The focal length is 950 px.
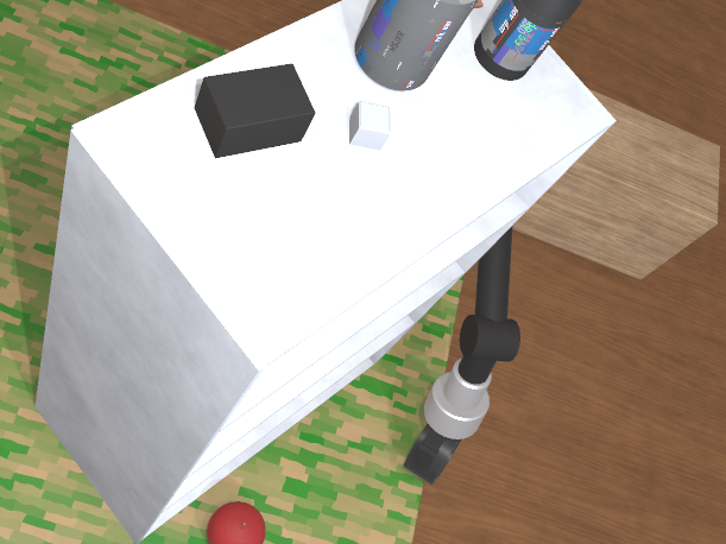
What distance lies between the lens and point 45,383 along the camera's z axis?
45.53 inches

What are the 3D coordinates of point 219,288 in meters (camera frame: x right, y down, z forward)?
(-0.104, 0.012, 0.690)

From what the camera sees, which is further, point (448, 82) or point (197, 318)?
point (448, 82)

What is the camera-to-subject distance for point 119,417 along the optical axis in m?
0.995

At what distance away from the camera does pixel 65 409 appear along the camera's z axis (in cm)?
114.8

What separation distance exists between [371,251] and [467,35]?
262mm

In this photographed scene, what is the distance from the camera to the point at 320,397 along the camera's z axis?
140.4 centimetres

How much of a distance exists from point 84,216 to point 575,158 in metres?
0.478

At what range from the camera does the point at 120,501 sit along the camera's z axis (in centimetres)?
118.1

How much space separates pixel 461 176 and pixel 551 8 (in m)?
0.157

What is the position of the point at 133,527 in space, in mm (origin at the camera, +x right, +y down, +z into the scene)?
(-288, 322, 1200)

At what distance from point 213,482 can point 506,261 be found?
49.7 centimetres

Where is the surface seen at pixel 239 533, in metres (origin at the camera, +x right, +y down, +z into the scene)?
(-0.158, 0.334, 1.217)

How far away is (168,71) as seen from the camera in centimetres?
156.9

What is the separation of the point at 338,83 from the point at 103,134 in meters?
0.205

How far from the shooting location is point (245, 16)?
2655 mm

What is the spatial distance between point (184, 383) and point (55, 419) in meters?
0.497

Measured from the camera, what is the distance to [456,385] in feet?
4.013

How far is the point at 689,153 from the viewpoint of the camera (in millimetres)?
2500
